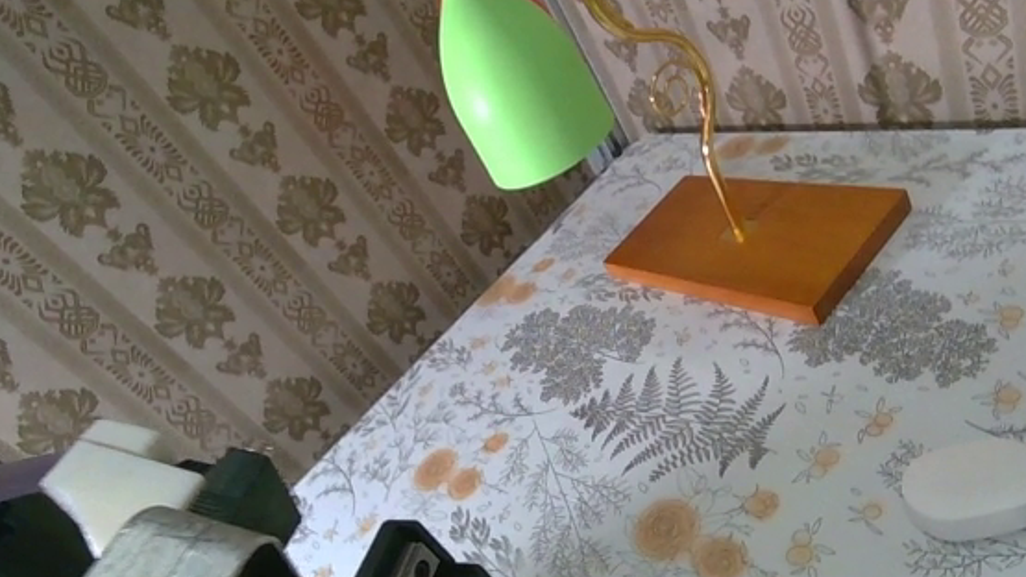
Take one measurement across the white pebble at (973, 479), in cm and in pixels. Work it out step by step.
Actual span ≈ 4.3 cm
Endpoints: (966, 442), (985, 536)
Span in the image = √((985 − 966)² + (536 − 442)²) = 96 px
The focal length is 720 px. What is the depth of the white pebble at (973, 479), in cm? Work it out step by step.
Depth = focal length × actual span ÷ span in the image = 720 × 4.3 ÷ 96 = 32.2 cm
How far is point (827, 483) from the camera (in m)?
0.39
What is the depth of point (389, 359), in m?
0.78
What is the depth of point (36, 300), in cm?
57.8
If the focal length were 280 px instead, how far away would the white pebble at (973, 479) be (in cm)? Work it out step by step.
Depth = focal length × actual span ÷ span in the image = 280 × 4.3 ÷ 96 = 12.5 cm
